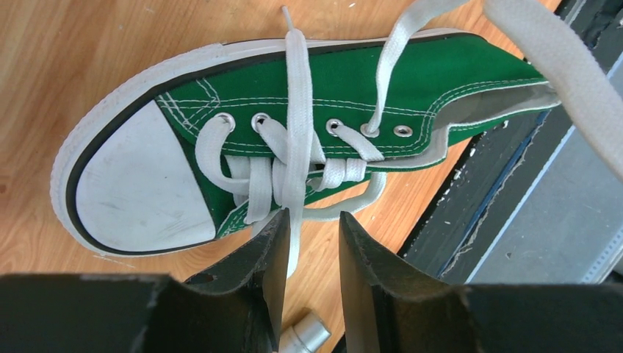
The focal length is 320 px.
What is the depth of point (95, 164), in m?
0.123
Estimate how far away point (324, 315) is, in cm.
28.0
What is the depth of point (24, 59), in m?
0.130
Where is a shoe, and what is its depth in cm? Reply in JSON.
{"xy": [219, 117], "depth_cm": 13.5}
